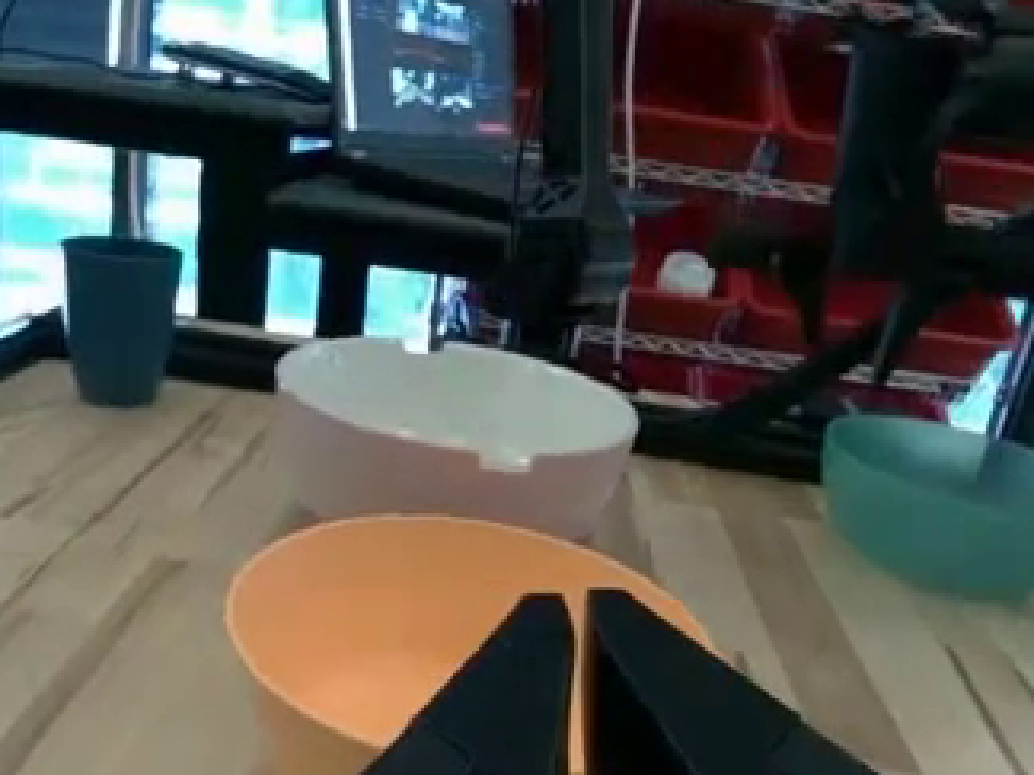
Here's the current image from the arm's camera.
Let's figure out how wide the blue cup is. Use mm. A rough figure will do. Return JSON.
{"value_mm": 68}
Distance from camera: which is greater, the white bowl near (486, 406) or the orange bowl near (371, 597)? Return JSON.
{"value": "white bowl"}
depth of the blue cup
Use mm. A rough figure will do. Return JSON.
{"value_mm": 676}
